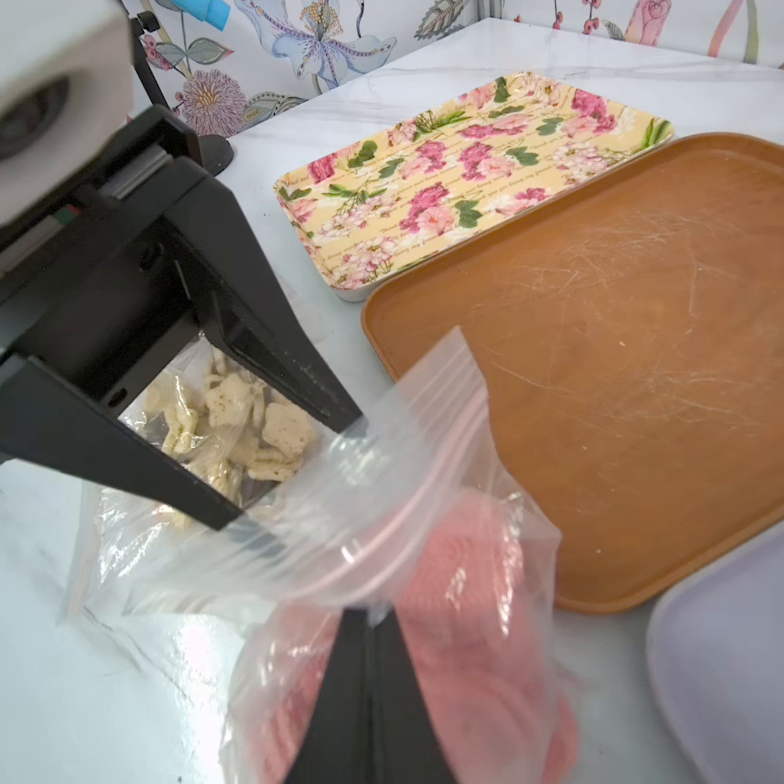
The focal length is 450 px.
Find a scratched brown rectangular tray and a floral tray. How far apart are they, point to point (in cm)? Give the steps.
Scratched brown rectangular tray: pixel (748, 312), depth ≈ 24.3 cm
Floral tray: pixel (384, 202), depth ≈ 40.4 cm
Offset in the image plane ≈ 22.1 cm
Depth offset = 40.4 - 24.3 = 16.1 cm
Straight-line distance = √(offset in the image plane² + depth offset²) = √(22.1² + 16.1²) = 27.3 cm
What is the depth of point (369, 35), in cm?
66.9
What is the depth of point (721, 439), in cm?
20.4
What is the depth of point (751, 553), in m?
0.169
